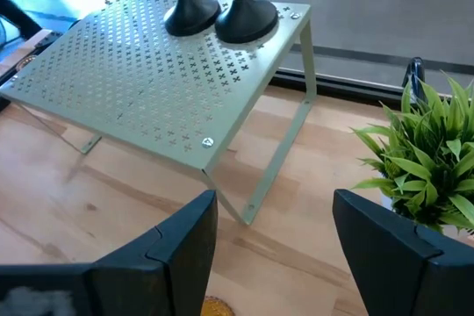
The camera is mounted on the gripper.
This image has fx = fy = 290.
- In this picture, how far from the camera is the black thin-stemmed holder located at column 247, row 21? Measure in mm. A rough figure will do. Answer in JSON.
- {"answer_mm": 277}
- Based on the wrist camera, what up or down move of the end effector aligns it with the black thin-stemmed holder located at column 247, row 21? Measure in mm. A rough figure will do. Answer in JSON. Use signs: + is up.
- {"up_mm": 83}
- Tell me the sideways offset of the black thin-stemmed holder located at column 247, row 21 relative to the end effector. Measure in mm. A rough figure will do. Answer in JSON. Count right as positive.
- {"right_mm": -15}
